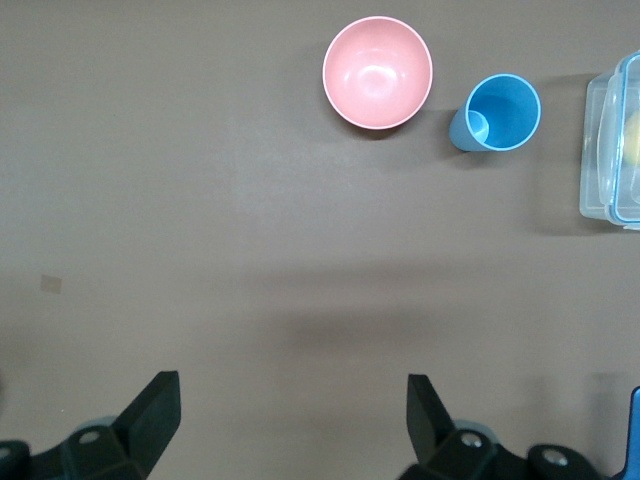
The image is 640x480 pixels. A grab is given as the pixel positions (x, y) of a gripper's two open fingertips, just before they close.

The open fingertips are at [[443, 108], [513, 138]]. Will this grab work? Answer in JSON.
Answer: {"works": false, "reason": "finger_hits_object"}

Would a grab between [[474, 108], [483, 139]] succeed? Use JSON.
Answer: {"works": false, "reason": "too_narrow"}

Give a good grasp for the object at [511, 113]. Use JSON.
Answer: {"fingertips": [[456, 99], [486, 159]]}

